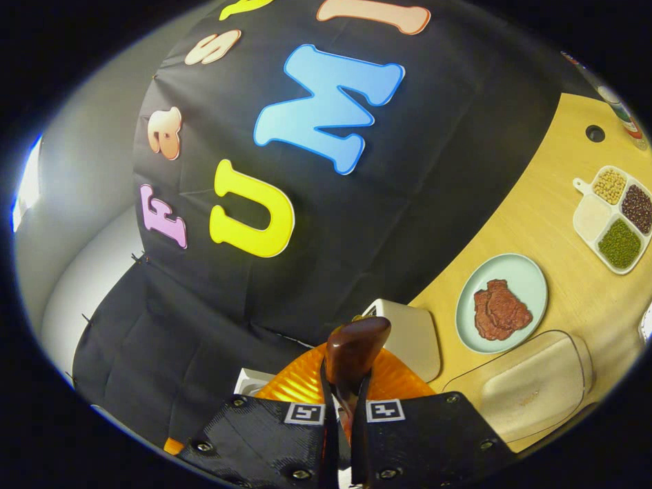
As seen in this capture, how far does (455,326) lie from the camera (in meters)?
0.404

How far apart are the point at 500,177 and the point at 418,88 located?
297 millimetres

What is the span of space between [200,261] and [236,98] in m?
0.664

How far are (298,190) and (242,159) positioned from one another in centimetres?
19.2

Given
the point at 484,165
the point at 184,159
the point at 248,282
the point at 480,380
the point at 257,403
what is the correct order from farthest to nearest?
the point at 248,282, the point at 184,159, the point at 484,165, the point at 480,380, the point at 257,403

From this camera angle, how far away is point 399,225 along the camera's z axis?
1.752 feet

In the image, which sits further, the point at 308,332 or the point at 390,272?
the point at 308,332

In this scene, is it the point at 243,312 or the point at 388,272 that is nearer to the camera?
the point at 388,272

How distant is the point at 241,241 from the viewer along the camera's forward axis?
0.694 metres

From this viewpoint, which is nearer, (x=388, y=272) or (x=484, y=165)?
(x=484, y=165)

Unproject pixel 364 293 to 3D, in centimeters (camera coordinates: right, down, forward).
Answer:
(12.3, 17.9, 68.7)

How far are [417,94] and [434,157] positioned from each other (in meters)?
0.170

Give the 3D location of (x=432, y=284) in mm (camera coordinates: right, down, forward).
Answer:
(308, 132, 581)

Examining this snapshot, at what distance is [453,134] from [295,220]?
1.553 ft

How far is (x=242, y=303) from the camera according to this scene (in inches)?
31.07

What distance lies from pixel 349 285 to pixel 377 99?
1.938 ft

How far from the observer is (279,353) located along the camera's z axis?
79.7cm

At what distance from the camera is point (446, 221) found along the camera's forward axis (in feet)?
1.601

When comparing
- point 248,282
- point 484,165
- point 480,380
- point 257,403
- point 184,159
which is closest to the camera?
point 257,403

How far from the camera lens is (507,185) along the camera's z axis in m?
0.378

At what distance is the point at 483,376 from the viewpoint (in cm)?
24.9

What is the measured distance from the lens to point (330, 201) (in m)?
0.549

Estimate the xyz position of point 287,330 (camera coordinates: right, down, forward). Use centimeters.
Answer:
(-15.7, 37.9, 80.1)
